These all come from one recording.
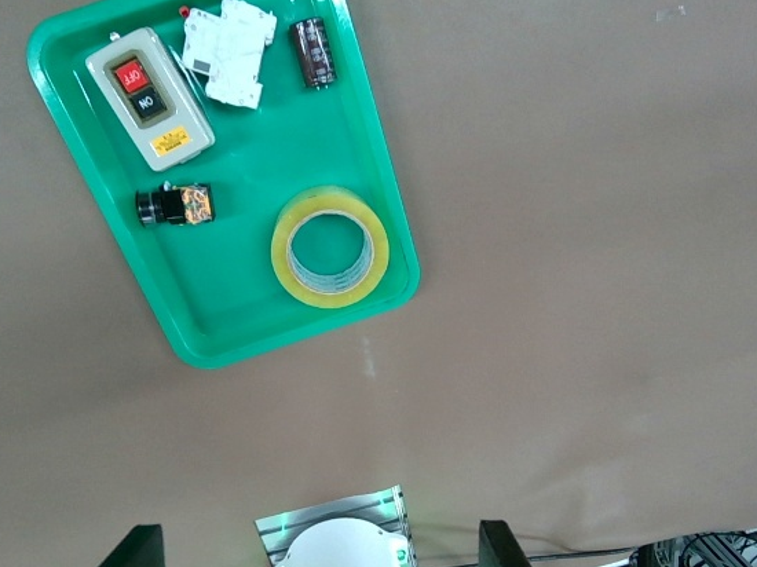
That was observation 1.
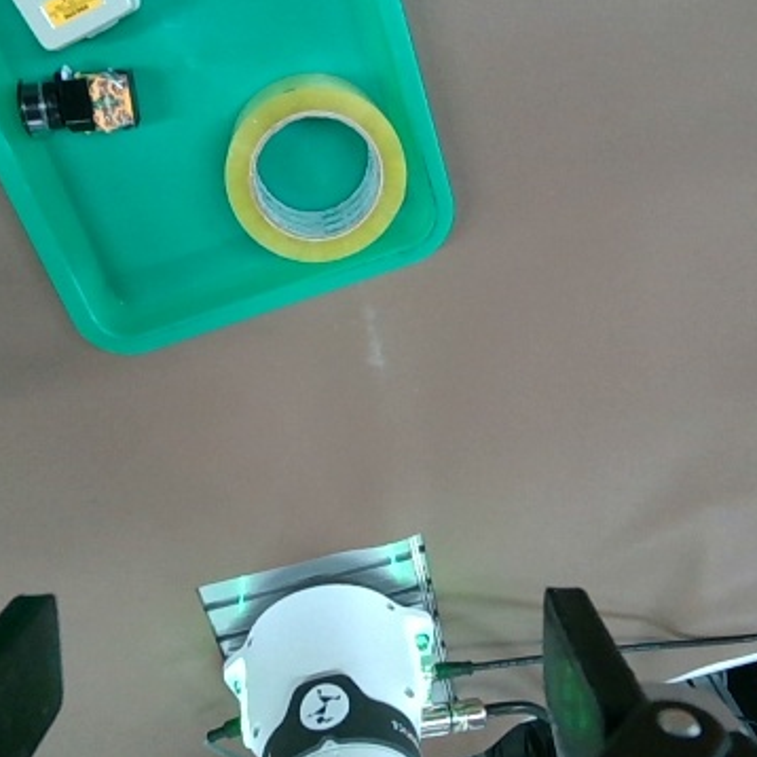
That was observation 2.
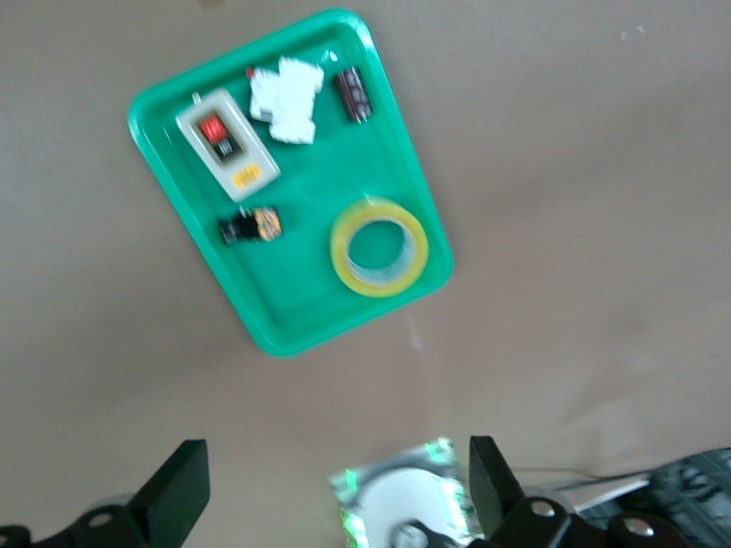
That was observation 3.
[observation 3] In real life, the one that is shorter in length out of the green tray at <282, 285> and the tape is the tape.
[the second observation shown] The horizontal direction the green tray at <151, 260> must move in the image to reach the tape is right.
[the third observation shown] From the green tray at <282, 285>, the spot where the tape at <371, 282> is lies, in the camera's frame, 110 millimeters right, 4 millimeters up and 21 millimeters back.
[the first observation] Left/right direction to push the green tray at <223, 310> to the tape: right.
